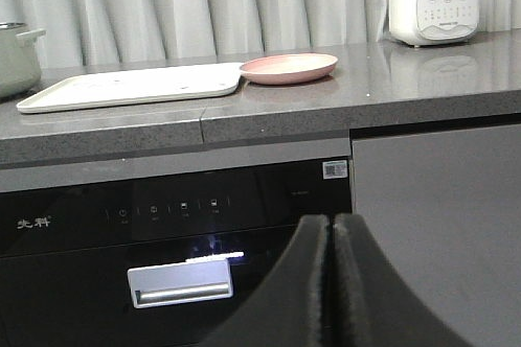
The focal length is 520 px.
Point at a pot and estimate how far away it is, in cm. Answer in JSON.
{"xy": [20, 72], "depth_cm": 101.0}
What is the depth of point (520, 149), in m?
0.850
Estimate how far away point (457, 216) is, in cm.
87.9
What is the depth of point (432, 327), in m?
0.074
